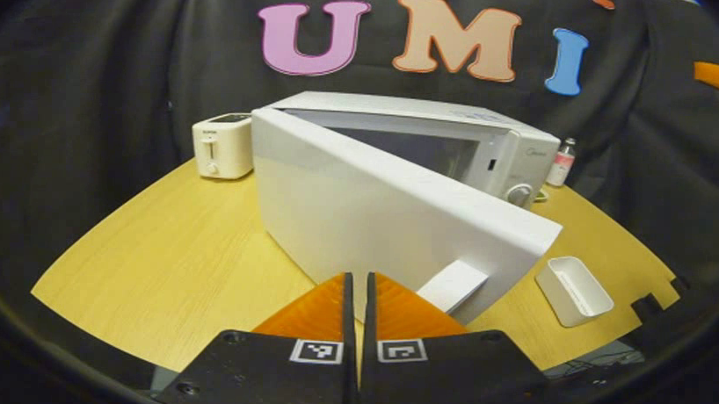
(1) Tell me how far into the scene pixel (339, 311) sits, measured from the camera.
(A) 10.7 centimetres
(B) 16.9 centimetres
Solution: (A) 10.7 centimetres
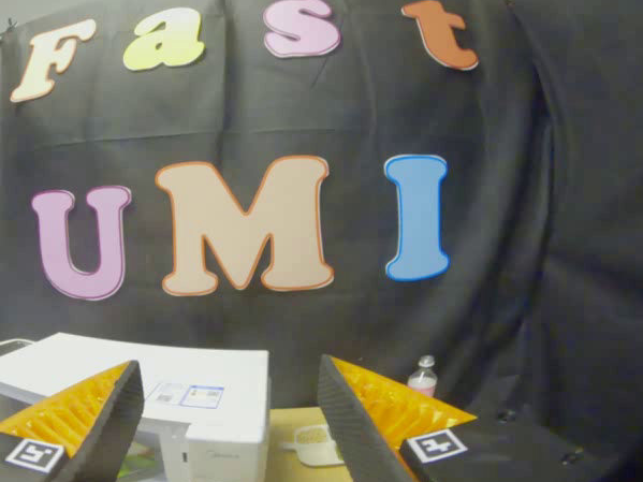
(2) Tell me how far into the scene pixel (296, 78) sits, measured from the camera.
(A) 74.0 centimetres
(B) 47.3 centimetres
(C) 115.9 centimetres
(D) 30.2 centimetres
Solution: (A) 74.0 centimetres
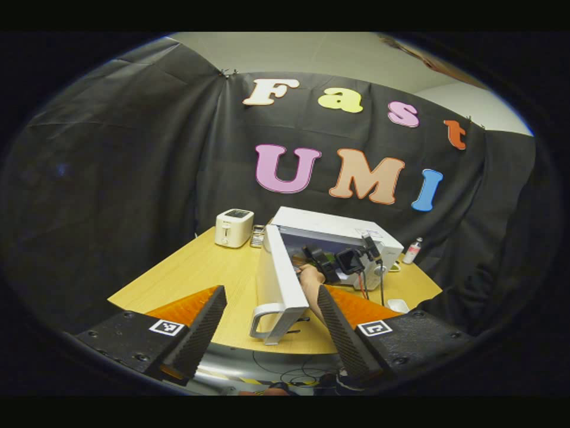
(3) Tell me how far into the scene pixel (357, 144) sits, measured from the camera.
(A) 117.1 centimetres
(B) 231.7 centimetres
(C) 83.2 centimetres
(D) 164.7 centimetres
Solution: (C) 83.2 centimetres
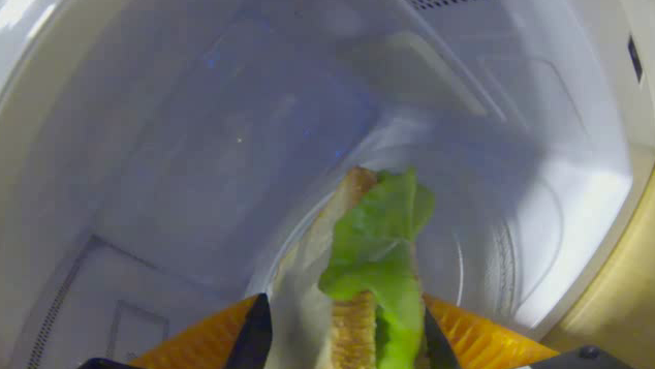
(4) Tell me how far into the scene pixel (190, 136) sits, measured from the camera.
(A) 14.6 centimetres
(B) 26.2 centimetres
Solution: (B) 26.2 centimetres
